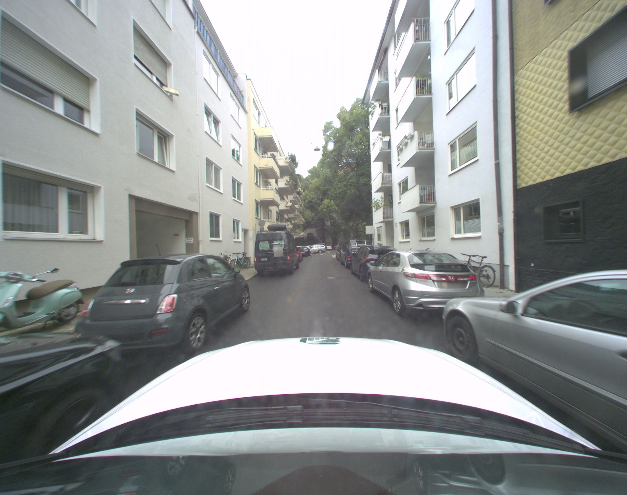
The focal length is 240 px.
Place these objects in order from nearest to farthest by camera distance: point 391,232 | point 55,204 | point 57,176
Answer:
point 57,176 → point 55,204 → point 391,232

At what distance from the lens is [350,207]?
1281 inches

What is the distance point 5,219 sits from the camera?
15.1 feet

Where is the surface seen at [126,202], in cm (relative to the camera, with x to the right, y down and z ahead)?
(-557, -131, 734)

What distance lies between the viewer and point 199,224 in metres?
11.8

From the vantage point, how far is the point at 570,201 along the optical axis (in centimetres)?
547

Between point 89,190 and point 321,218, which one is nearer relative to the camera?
point 89,190

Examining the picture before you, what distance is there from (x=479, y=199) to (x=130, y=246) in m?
11.8

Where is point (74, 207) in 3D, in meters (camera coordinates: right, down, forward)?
(-6.18, -1.03, 6.40)

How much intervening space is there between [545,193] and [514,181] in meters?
1.00

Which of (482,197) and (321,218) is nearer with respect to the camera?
(482,197)

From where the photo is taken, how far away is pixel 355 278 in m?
11.0

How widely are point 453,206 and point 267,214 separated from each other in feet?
60.1

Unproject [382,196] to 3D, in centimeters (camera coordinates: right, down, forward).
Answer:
(607, -445, 2145)

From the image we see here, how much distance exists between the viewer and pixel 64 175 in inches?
221

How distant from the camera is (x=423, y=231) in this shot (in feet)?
45.4

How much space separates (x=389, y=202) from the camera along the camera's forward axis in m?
20.9

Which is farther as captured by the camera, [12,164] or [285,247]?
[285,247]

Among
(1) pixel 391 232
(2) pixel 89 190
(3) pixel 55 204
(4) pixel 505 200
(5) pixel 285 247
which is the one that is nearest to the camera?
(3) pixel 55 204

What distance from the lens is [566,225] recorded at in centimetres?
666

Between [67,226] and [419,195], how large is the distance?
12.6 meters

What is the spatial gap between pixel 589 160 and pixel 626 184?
0.88 m

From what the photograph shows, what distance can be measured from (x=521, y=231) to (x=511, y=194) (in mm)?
1162
